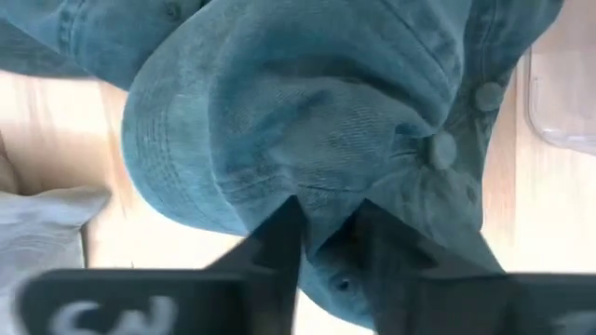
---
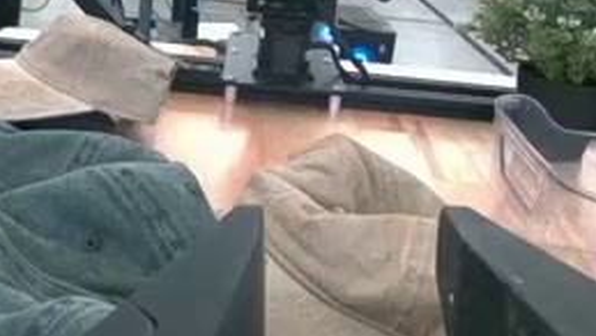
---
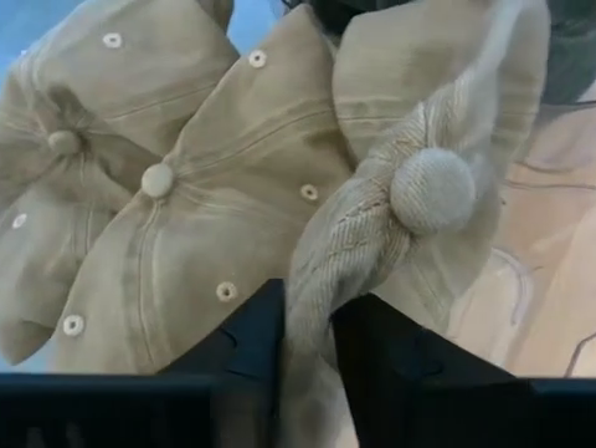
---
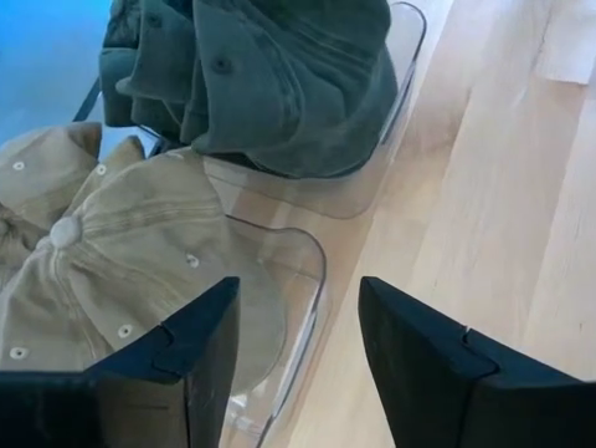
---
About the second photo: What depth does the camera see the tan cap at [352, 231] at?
41.1 cm
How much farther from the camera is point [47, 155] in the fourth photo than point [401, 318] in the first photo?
24.2 cm
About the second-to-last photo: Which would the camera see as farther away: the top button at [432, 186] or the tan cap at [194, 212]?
The tan cap
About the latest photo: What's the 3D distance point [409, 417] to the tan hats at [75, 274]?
18.4 cm
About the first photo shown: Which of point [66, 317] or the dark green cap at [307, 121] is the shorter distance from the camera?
Point [66, 317]
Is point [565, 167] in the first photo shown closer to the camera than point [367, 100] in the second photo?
Yes
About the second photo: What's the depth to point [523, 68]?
68.3 cm
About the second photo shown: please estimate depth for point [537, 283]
8.0 cm
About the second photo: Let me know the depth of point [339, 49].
82.1 cm
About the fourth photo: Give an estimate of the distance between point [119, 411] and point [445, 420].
4.9 cm
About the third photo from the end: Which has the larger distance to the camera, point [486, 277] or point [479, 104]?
Point [479, 104]
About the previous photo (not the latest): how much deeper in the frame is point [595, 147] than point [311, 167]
10.1 cm
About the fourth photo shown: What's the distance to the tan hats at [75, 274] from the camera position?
19.9 cm
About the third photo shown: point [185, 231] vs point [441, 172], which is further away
Point [185, 231]
